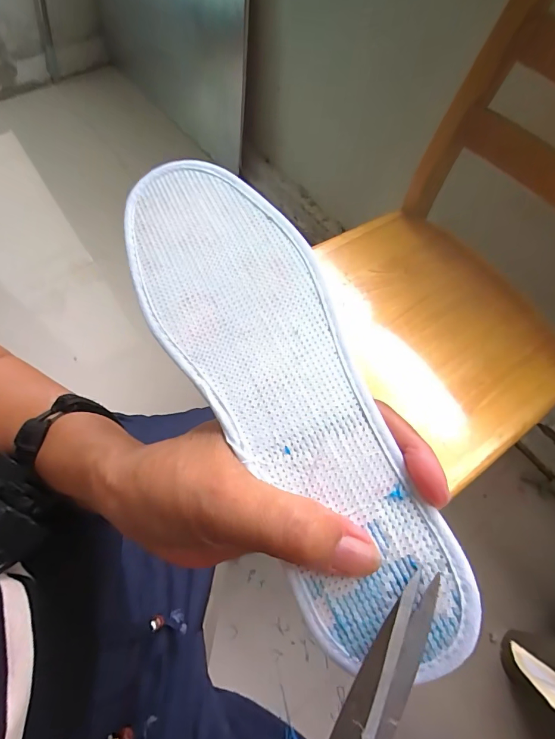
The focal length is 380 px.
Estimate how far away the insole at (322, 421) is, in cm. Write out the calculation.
Edge pixels: (165, 162), (427, 679)
Physical size ≈ 24.6 cm
Size in pixels = √((427 − 165)² + (679 − 162)²) = 580 px
Distance from the camera = focal length × physical size / size in pixels = 380 × 24.6 / 580 = 16.1 cm
